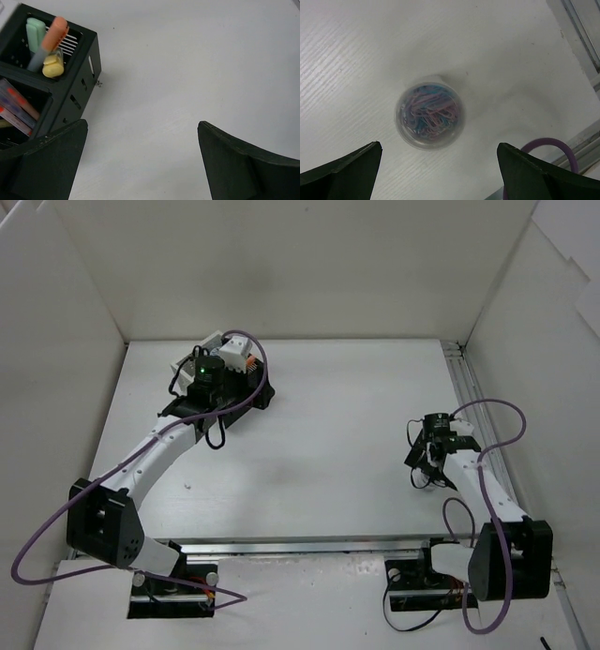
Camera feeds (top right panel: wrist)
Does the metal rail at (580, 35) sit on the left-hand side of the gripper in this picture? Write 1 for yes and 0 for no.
0
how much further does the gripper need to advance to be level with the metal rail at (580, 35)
13.2 centimetres
